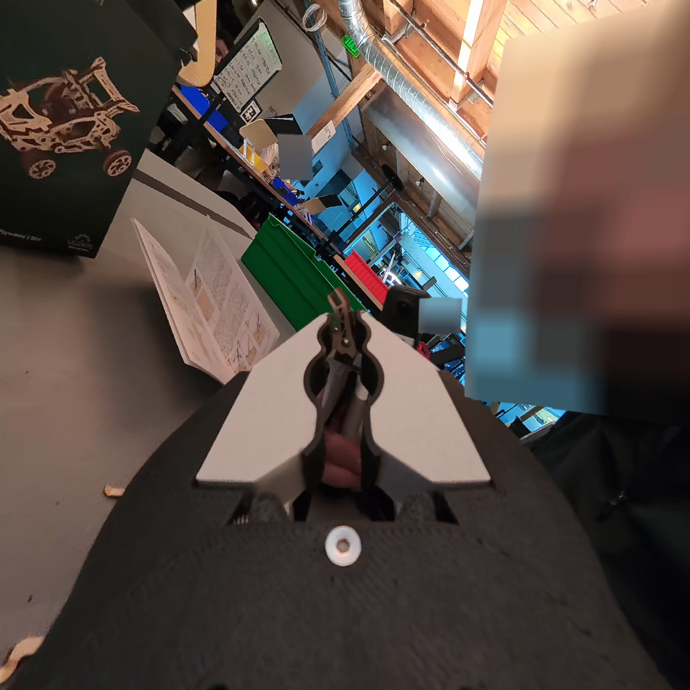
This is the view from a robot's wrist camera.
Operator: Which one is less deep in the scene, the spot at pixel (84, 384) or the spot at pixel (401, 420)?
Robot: The spot at pixel (401, 420)
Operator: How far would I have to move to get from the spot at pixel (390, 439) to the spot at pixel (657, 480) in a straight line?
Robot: ~238 mm
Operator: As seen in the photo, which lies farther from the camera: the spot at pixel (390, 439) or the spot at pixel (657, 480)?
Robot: The spot at pixel (657, 480)
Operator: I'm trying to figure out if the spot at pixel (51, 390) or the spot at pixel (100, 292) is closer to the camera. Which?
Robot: The spot at pixel (51, 390)
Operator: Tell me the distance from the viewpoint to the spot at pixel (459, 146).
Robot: ~3531 mm
